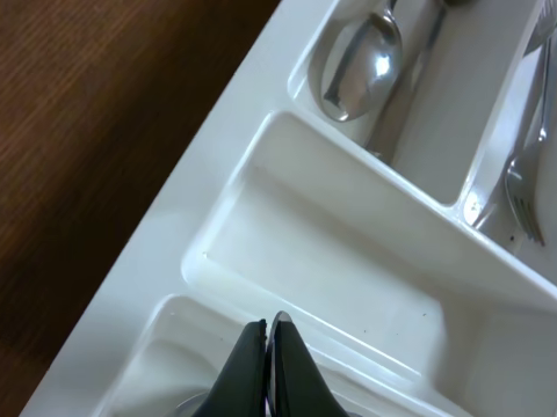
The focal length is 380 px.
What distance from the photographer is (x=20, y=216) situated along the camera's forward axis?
0.533ft

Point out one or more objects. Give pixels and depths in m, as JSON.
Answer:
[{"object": "spoon", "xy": [367, 64], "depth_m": 0.218}, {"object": "fork", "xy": [529, 174], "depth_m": 0.253}]

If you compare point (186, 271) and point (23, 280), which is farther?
point (23, 280)

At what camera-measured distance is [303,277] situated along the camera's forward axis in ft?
0.660

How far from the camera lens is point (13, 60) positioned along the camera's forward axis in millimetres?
167

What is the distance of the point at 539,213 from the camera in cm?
24.5

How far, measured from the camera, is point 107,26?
182 millimetres

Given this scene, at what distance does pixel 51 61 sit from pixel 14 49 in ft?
0.051

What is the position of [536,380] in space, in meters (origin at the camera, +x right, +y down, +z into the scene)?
(0.137, 0.092, 0.200)

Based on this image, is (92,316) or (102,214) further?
(102,214)

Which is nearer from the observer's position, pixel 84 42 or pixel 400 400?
pixel 84 42

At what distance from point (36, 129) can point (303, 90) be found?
132 millimetres

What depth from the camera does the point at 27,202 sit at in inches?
6.45

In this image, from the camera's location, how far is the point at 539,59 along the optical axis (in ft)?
0.890

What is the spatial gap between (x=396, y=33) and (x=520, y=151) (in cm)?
12.0

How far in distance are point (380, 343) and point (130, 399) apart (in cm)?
13.2

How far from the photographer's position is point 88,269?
0.555 ft

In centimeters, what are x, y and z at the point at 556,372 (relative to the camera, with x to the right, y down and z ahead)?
(14.4, 8.5, 19.5)
